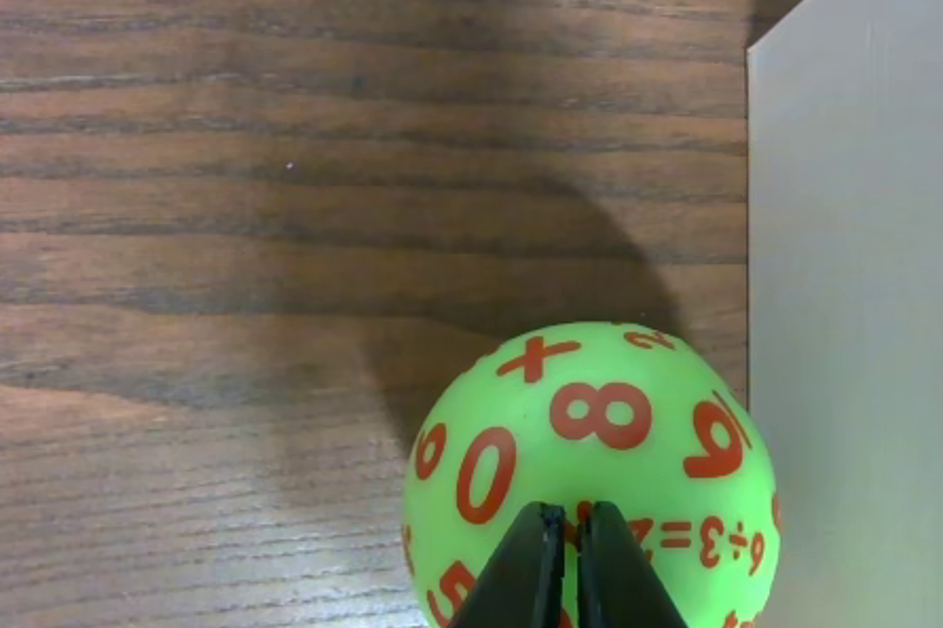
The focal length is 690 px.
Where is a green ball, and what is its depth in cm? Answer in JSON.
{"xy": [593, 415], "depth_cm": 10.3}
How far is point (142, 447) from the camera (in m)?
0.143
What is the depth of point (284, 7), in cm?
15.2
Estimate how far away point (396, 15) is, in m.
0.156
